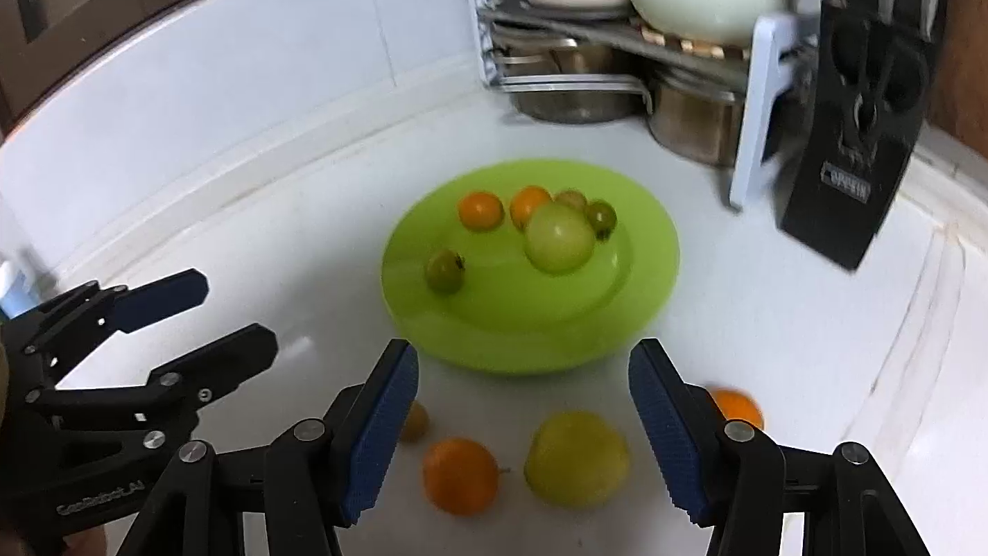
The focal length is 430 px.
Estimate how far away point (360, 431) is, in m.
0.076
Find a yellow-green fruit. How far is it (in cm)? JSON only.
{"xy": [577, 465], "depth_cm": 16.6}
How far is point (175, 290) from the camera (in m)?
0.151
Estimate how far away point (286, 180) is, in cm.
46.8
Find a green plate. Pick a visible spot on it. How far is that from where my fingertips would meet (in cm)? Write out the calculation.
Where the fingertips would meet: pixel (527, 348), depth ≈ 12.9 cm
Green plate: pixel (515, 318), depth ≈ 27.8 cm
Forward = object depth - fingertip depth = 27.8 - 12.9 = 14.9 cm
Right of the fingertips ≈ -0.6 cm
Down from the fingertips ≈ 2.1 cm
Straight-line distance = sqrt(forward^2 + right^2 + down^2) = sqrt(14.9^2 + (-0.6)^2 + 2.1^2) = 15.1 cm
